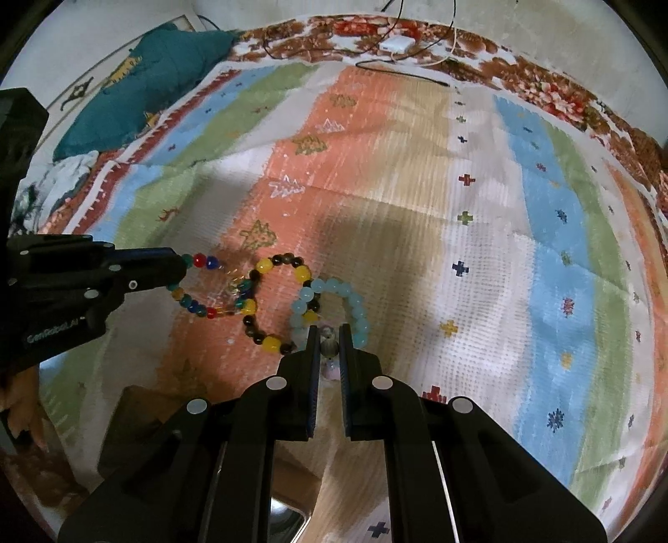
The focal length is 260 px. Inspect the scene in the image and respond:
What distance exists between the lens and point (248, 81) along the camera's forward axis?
42.9 centimetres

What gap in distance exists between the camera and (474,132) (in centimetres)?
30.2

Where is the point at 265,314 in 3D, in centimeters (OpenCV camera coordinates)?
(-5.5, 3.4, 20.4)

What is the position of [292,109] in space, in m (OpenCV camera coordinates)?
(-0.065, -0.258, 0.342)

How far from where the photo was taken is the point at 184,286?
0.720ft

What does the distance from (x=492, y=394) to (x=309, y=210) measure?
0.769ft

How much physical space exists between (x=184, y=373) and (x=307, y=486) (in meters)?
0.136

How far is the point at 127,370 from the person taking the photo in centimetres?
17.8

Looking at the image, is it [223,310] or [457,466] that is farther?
[223,310]

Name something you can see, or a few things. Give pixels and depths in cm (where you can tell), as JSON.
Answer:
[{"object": "light blue bracelet", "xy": [334, 305]}, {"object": "striped cloth", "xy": [480, 209], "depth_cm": 22.9}, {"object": "yellow-and-dark bead bracelet", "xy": [278, 307]}, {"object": "teal pillow", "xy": [146, 79]}, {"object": "pale clear bead strand", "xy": [329, 347]}, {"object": "brown box", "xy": [142, 422]}]

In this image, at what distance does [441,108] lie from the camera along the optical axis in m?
0.334

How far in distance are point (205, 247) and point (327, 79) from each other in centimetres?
38.7

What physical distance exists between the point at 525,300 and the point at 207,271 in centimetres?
30.0

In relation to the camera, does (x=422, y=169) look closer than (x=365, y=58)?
Yes

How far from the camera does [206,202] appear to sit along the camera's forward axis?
26.7cm

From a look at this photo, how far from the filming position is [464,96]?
13.98 inches

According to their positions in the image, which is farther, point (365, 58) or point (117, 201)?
point (365, 58)

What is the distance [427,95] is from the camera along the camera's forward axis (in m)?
0.351
